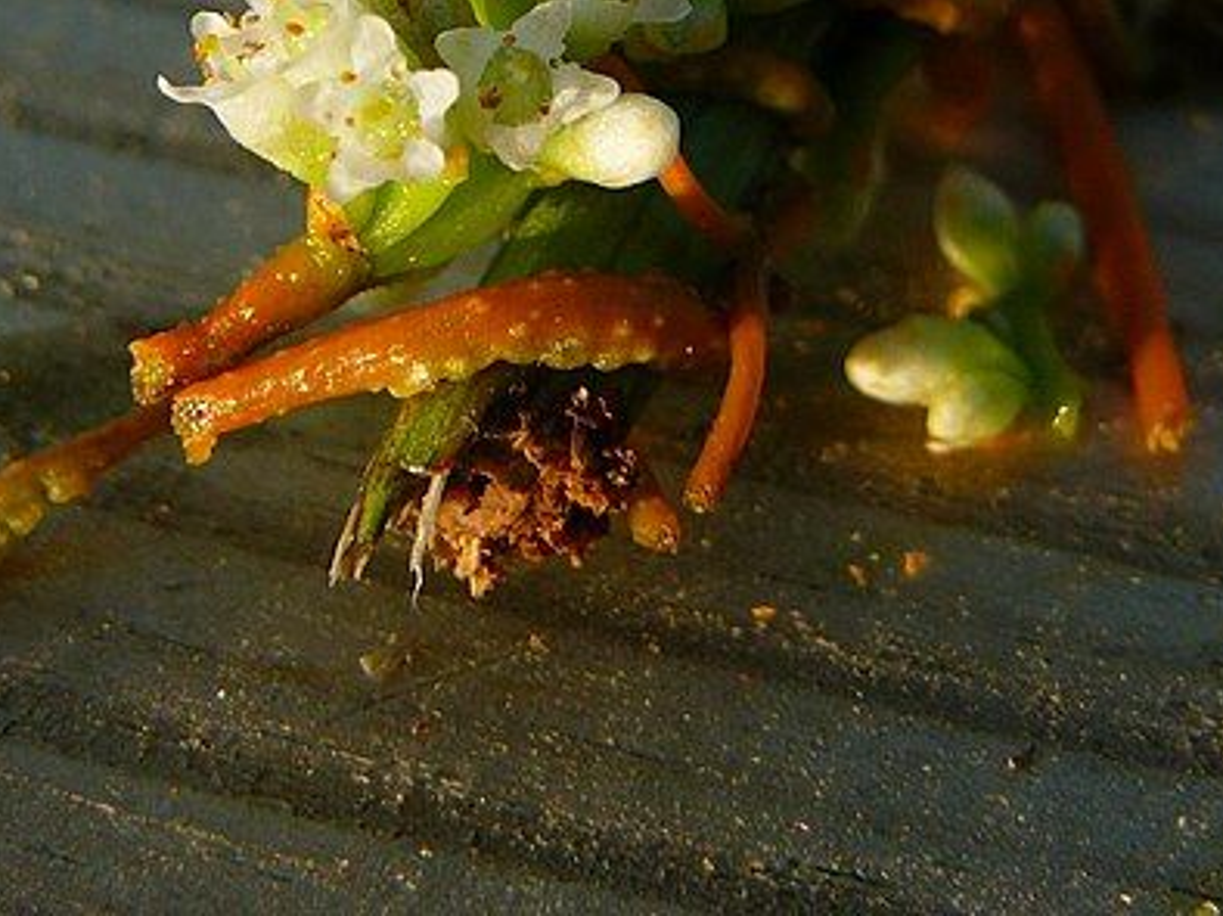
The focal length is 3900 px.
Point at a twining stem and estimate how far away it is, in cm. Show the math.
Pixel: (464, 346)
Edges: (172, 402), (706, 302)
Size in pixels = √((706 − 172)² + (402 − 302)²) = 543 px
Actual size ≈ 1.1 cm
Depth = focal length × actual size ÷ size in pixels = 3900 × 1.1 ÷ 543 = 7.9 cm
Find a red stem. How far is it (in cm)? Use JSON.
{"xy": [1109, 212], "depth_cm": 9.1}
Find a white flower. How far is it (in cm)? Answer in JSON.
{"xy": [318, 82], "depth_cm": 7.6}
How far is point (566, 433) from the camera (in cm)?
7.9
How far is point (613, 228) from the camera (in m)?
0.083
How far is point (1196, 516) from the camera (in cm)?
8.6
